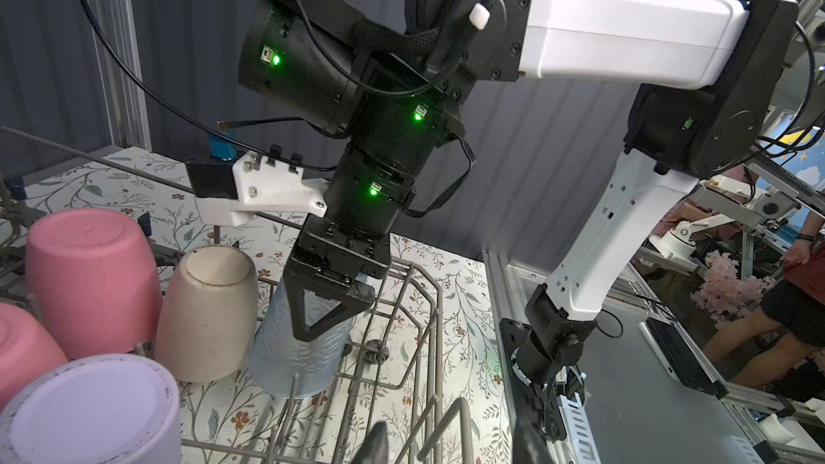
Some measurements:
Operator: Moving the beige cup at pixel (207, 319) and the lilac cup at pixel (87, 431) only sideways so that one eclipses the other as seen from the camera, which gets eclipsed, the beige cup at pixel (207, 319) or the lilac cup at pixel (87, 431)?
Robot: the beige cup
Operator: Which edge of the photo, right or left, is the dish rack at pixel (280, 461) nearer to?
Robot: left
